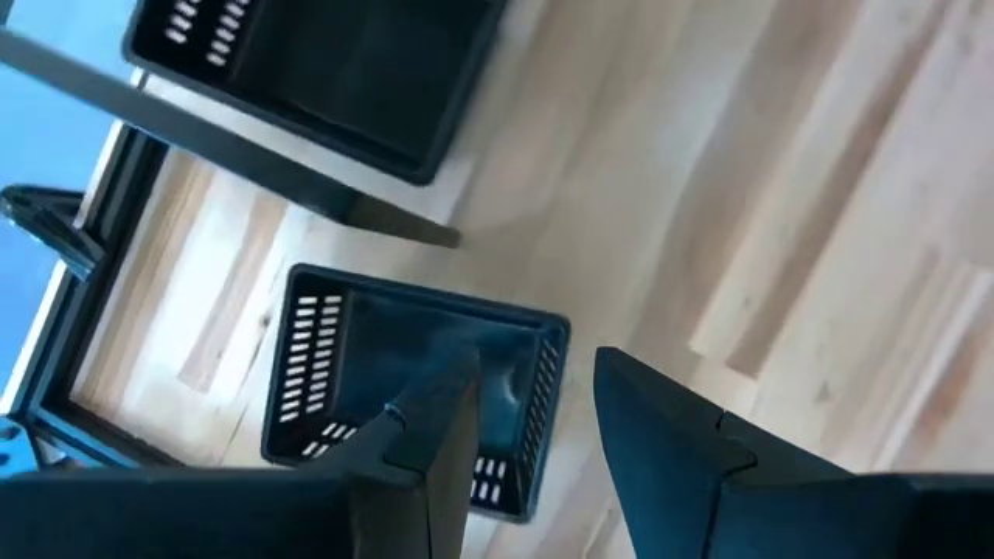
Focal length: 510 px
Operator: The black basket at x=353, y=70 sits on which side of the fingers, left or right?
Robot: left
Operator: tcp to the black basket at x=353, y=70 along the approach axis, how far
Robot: 21.0 centimetres
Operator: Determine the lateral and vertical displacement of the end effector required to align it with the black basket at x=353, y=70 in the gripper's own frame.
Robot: left 9.4 centimetres, up 7.2 centimetres
